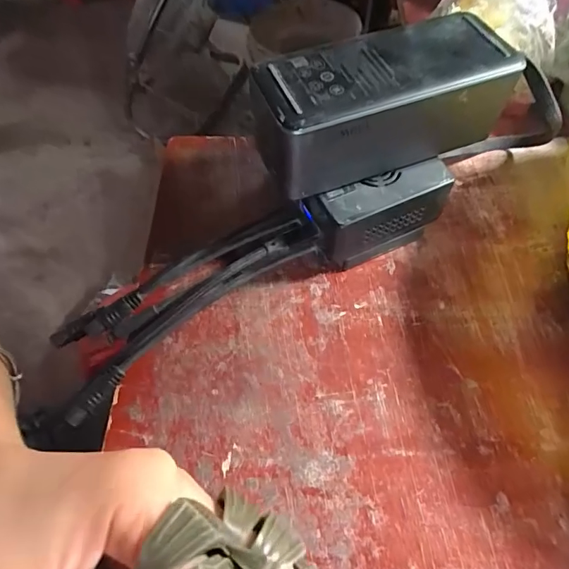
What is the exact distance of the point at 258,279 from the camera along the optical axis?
0.261 metres

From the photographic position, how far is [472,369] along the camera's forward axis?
23.4 centimetres

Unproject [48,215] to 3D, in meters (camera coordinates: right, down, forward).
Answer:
(-0.721, -0.212, 1.322)

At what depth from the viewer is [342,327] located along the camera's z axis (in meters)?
0.247

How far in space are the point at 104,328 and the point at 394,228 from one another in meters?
0.172

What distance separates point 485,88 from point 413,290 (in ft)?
0.369

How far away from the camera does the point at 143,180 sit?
1233 mm

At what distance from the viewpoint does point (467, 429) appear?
21.9 cm

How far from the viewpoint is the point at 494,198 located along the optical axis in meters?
0.293

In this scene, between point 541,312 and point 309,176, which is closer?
point 309,176

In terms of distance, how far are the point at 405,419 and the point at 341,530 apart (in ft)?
0.198

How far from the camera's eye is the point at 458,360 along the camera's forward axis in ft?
0.777

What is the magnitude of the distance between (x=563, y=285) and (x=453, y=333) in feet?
0.251

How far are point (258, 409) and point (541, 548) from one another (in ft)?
0.463

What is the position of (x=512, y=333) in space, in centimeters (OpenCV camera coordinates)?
(12.9, 2.8, 24.5)

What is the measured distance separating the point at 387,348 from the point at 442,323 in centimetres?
3.6

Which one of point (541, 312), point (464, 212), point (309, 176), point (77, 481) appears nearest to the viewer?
point (77, 481)

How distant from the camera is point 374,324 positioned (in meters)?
0.248

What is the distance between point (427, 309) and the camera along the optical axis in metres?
0.252

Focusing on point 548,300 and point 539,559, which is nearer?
point 539,559

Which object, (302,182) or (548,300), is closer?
(302,182)

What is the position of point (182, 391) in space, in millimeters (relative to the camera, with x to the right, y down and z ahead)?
(-54, 56, 229)

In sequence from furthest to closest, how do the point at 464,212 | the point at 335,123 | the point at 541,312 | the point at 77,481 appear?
1. the point at 464,212
2. the point at 541,312
3. the point at 335,123
4. the point at 77,481
